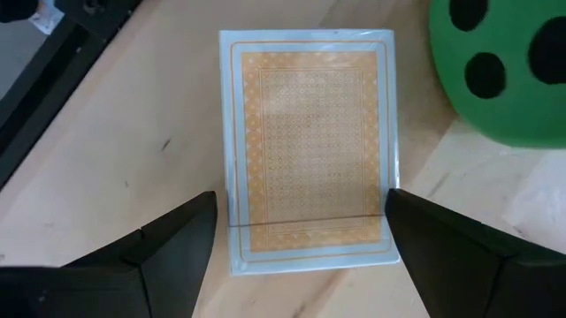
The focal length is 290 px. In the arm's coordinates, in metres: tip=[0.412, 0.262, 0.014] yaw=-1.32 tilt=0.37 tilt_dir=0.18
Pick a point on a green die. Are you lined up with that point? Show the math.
Green die: pixel (513, 65)
Going straight down, the gripper lands at: (308, 206)
Offset right in the picture: about 0.062 m
Offset up in the picture: about 0.048 m
Picture right, in the arm's axes = (cos(yaw), sin(yaw)) = (cos(-1.32), sin(-1.32)) = (0.248, -0.969)
Picture up, in the arm's axes = (-sin(yaw), cos(yaw)) = (0.969, 0.248)
Move = offset right * picture right + offset up * picture up = 0.062 * (0.248, -0.969) + 0.048 * (0.969, 0.248) = (0.062, -0.048) m
Goal = tip + move = (0.412, 0.262) + (0.062, -0.048) = (0.474, 0.214) m
Length of the move = sqrt(0.062^2 + (-0.048)^2) = 0.078 m
Lined up (within 0.02 m)? 0.078 >= 0.02, so no
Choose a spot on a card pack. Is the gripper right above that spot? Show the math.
Card pack: pixel (307, 151)
Going straight down, the gripper lands at: (308, 206)
Offset right in the picture: about -0.001 m
Offset up in the picture: about 0.021 m
Picture right, in the arm's axes = (cos(yaw), sin(yaw)) = (cos(-1.32), sin(-1.32)) = (0.248, -0.969)
Picture up, in the arm's axes = (-sin(yaw), cos(yaw)) = (0.969, 0.248)
Move = offset right * picture right + offset up * picture up = -0.001 * (0.248, -0.969) + 0.021 * (0.969, 0.248) = (0.020, 0.006) m
Goal = tip + move = (0.412, 0.262) + (0.020, 0.006) = (0.432, 0.268) m
Length of the move = sqrt(0.020^2 + 0.006^2) = 0.021 m
Lined up (within 0.02 m)? 0.021 >= 0.02, so no
